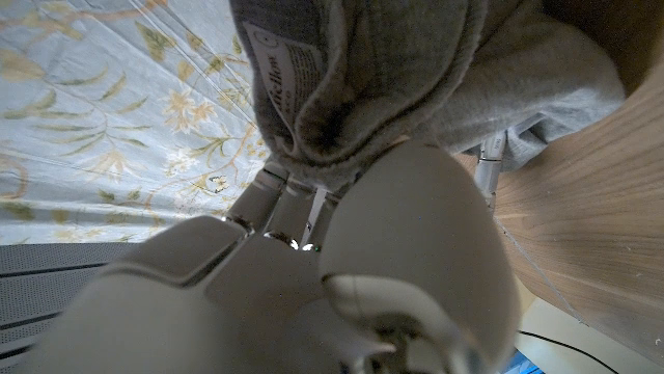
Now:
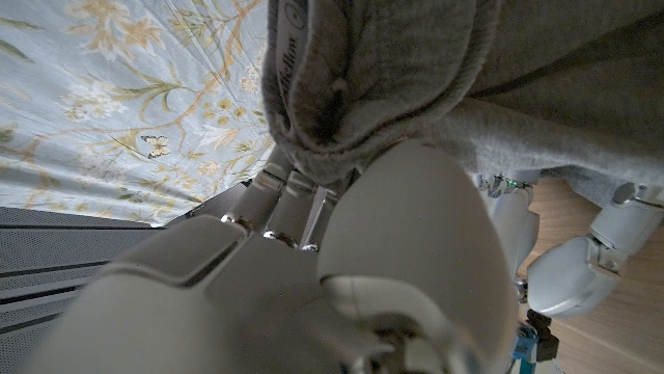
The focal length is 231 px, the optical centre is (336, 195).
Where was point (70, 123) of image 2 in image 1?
[167, 179]
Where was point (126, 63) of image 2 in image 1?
[195, 133]
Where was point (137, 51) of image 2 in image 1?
[201, 123]
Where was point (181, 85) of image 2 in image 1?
[230, 137]
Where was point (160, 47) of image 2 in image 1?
[214, 116]
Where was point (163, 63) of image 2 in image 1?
[217, 126]
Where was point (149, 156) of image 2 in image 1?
[216, 191]
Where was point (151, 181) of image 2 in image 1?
[219, 210]
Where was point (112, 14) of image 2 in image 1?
[186, 106]
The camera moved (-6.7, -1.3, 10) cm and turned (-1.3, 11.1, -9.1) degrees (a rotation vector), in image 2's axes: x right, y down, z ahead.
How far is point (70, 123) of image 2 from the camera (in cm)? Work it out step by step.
In image 1: (167, 179)
Lens distortion: small
Corrected for the turn = (167, 179) rotated by (1.3, -11.1, 9.1) degrees = (92, 135)
Parallax in x = 92 - 70 = 22 px
Pixels from centre = 92 - 336 = -244 px
Depth = (focal length × move right - pixels from centre × move ahead) / parallax = (231 × (-6.7) - (-244) × 10) / 22 = (-1547.7 - (-2440)) / 22 = 892.3 / 22 = 40.6 cm
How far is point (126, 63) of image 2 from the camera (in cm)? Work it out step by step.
In image 1: (195, 133)
Lens distortion: small, but non-square pixels can throw off triangulation
Depth by eye ≈ 36.0 cm
